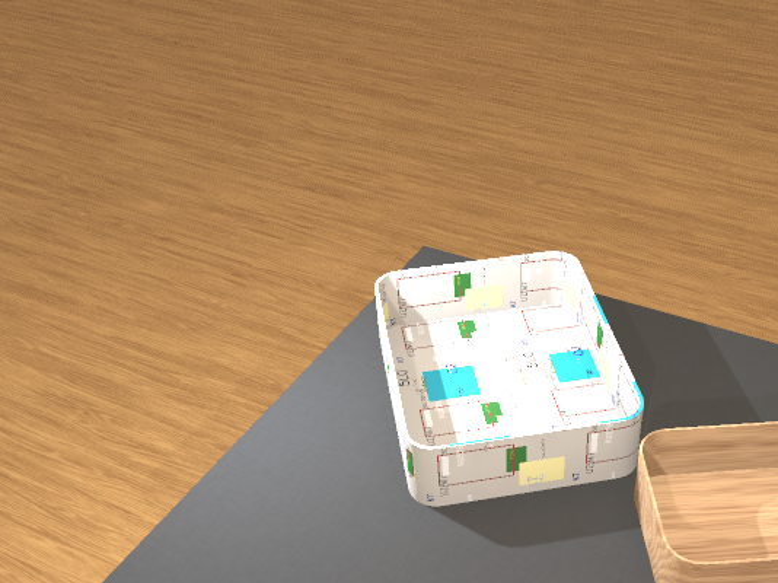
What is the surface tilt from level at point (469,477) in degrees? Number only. 90
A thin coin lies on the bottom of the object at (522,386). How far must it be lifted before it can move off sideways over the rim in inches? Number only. 3
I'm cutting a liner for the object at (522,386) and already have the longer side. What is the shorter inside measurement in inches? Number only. 10
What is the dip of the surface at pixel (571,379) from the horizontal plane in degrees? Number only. 0
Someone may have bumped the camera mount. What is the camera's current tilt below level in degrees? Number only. 36
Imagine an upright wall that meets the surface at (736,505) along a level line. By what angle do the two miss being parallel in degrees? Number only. 90
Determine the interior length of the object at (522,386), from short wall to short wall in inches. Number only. 12
